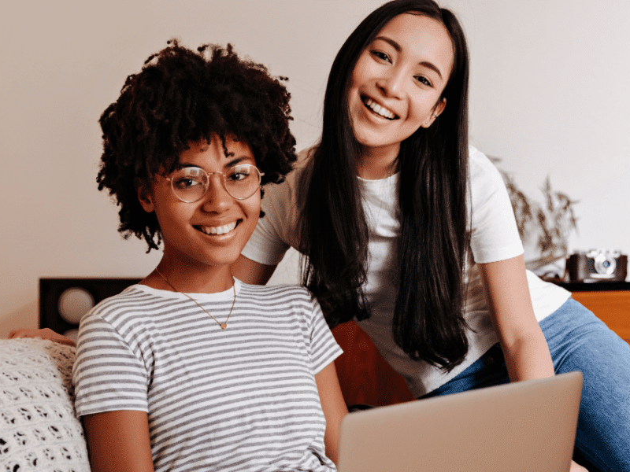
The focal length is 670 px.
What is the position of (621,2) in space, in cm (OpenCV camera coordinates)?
(120, -92, 269)

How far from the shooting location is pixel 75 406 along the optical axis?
0.76 m

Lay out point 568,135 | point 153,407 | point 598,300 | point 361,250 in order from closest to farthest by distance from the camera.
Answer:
1. point 153,407
2. point 361,250
3. point 598,300
4. point 568,135

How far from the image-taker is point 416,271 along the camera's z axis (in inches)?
47.1

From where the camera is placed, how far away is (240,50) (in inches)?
110

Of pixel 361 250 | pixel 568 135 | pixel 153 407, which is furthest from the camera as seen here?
pixel 568 135

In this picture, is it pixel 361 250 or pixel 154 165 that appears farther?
pixel 361 250

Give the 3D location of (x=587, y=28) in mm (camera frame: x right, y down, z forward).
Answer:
(1070, -819, 2700)

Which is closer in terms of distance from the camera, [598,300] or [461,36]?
[461,36]

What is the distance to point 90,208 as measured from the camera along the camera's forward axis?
283 cm

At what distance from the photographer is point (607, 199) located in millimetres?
2687

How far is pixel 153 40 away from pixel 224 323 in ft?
7.42

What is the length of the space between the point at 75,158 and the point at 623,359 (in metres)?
2.32

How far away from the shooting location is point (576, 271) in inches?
94.0

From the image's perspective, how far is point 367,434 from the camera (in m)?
0.55

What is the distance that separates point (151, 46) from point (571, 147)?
1.79m

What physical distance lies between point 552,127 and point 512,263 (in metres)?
1.64

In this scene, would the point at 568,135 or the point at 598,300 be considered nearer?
the point at 598,300

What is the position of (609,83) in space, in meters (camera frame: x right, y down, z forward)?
(1.16, -0.60, 2.70)

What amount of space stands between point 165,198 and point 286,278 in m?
1.85

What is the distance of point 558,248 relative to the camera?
8.59 feet

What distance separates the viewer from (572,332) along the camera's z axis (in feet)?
4.45

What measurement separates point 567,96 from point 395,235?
1771mm
